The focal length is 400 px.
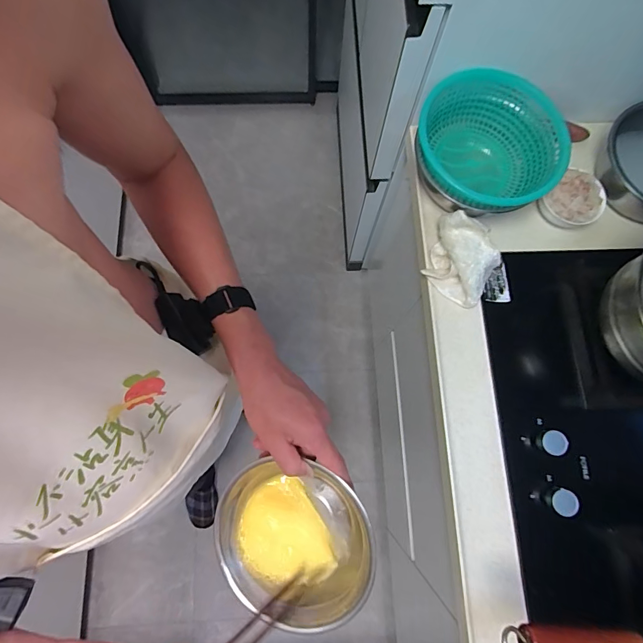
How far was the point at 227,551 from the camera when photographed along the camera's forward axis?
1.398 feet

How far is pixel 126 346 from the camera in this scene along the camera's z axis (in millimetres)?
268

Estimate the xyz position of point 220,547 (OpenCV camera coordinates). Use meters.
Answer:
(-0.108, 0.242, 0.423)

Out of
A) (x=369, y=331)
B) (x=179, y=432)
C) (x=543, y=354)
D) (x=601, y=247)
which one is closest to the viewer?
(x=179, y=432)

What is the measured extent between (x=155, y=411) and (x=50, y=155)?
0.718 feet

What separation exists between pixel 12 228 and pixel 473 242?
66.6 centimetres

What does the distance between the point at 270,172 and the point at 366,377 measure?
96.8 centimetres

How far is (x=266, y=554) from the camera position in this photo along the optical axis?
17.07 inches

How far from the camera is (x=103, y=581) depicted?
52.68 inches

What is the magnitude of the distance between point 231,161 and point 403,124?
109.0cm

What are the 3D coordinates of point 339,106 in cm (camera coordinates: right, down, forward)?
(7.8, -92.1, 169.3)

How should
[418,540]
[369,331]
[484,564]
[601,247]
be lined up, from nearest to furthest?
[484,564]
[601,247]
[418,540]
[369,331]

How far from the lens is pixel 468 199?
0.672 metres

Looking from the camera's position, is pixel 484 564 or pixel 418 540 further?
pixel 418 540

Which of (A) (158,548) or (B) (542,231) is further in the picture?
(A) (158,548)

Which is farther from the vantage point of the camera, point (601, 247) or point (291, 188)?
point (291, 188)

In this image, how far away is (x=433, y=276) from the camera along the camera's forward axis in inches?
28.57

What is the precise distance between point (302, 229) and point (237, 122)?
567mm

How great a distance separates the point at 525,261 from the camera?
768 mm

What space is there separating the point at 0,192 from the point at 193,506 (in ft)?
4.531

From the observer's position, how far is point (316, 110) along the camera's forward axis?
1767 millimetres

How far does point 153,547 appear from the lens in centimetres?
137.1

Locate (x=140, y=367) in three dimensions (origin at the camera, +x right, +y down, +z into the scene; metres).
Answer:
(-0.132, 0.034, 0.289)
